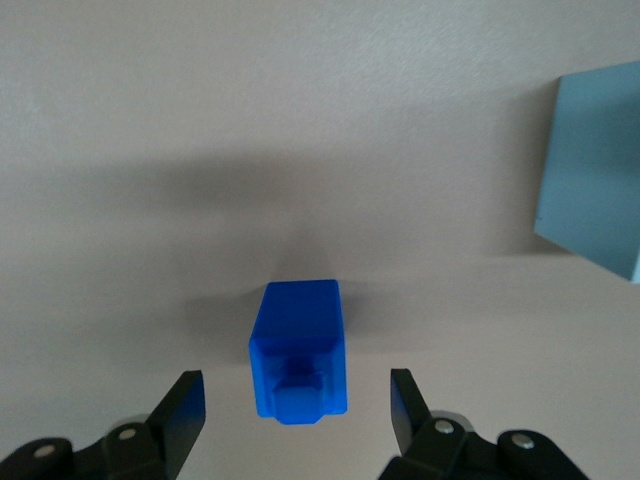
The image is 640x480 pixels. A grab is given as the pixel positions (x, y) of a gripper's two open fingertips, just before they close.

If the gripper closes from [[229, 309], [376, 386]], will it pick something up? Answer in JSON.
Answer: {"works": true}

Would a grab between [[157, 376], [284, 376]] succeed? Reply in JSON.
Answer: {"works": false, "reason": "finger_hits_object"}

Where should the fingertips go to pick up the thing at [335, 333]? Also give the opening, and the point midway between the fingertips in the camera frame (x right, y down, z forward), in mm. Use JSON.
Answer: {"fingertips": [[236, 356], [366, 354]], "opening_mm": 68, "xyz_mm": [-12, 60, 202]}

